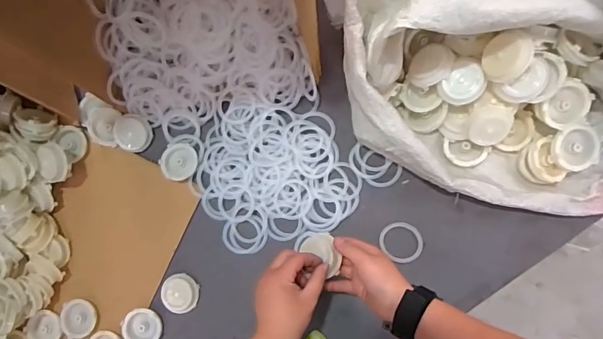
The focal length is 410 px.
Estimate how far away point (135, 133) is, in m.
0.618
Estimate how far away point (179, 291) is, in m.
0.594
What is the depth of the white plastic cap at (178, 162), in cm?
62.1
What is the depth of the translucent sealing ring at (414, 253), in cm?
57.4
